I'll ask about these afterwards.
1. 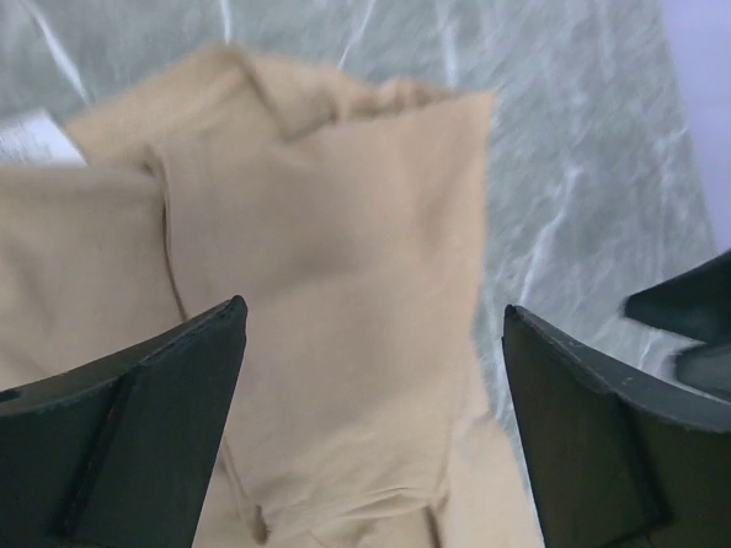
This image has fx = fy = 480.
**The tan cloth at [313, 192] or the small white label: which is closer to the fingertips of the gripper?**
tan cloth

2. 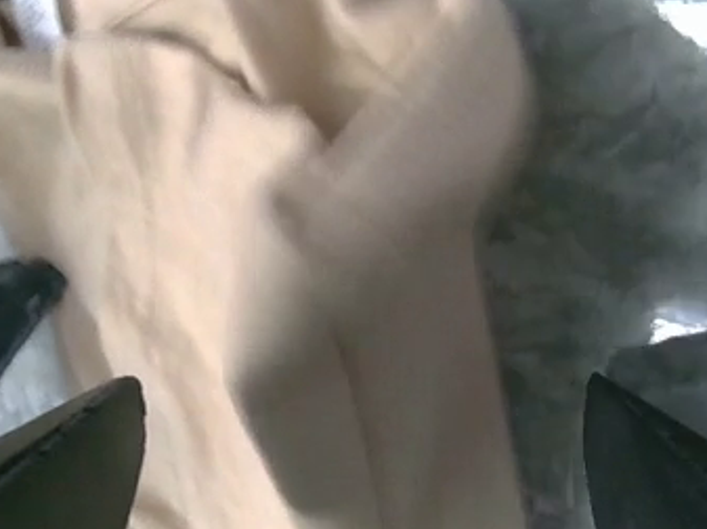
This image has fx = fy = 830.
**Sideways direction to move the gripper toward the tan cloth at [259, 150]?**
left

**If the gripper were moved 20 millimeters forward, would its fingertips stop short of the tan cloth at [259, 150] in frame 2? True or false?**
true

